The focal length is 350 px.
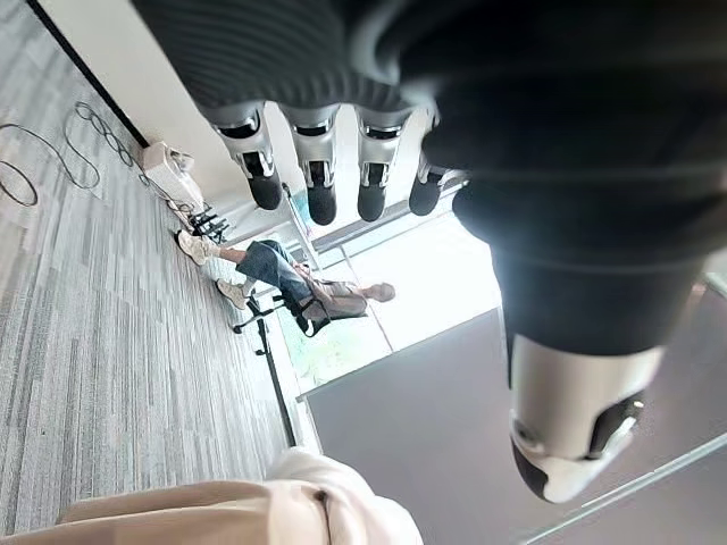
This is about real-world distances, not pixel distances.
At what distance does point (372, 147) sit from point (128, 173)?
7.590 feet

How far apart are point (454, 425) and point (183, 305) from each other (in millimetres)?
1794

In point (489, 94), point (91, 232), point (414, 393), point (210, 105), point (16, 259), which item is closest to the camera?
point (489, 94)

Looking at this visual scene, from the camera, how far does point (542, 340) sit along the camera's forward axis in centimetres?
8.5

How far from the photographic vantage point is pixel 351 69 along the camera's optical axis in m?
0.073

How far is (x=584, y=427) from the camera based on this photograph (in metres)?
0.103

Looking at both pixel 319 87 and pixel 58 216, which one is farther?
pixel 58 216

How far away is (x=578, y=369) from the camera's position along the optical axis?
3.36 inches

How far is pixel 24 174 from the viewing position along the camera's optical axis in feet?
3.677

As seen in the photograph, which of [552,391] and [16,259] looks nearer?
[552,391]

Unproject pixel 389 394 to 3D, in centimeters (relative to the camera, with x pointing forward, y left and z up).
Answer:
(257.3, -12.9, -74.0)

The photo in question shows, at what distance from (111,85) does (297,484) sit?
8.239 feet

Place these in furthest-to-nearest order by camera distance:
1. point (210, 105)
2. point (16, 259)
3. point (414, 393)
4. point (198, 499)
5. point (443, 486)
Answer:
1. point (414, 393)
2. point (443, 486)
3. point (16, 259)
4. point (198, 499)
5. point (210, 105)

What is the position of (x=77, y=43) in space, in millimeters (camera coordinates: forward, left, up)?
(1831, 1524, 1294)

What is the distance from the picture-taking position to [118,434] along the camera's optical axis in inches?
38.43

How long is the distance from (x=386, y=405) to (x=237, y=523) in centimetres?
225.9

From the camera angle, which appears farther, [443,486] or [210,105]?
[443,486]

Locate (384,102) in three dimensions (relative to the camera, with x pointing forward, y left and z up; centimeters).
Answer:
(8.5, -0.3, 4.5)

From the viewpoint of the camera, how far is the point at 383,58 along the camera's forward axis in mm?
65

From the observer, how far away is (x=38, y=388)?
0.813 meters

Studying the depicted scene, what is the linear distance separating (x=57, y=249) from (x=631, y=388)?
1463mm

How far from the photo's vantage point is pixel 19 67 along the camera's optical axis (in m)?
1.374

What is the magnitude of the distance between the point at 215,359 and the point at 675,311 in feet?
6.580
